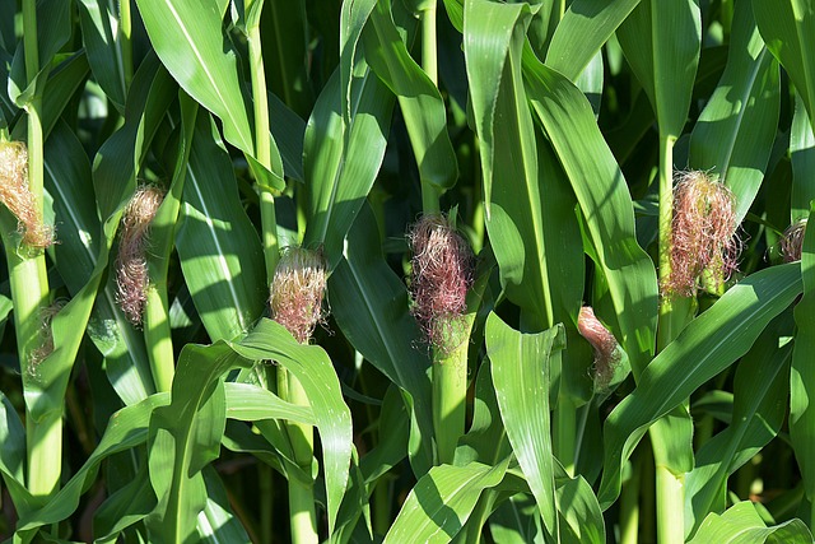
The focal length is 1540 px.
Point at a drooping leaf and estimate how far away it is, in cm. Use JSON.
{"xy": [382, 322], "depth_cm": 143.1}
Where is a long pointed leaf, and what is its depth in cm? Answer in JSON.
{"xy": [695, 361], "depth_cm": 131.8}
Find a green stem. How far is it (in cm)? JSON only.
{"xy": [665, 236], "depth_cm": 135.2}
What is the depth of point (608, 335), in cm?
138.0
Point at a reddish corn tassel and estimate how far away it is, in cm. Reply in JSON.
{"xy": [135, 251], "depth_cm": 141.6}
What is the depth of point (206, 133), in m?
1.44
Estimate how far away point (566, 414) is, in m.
1.41
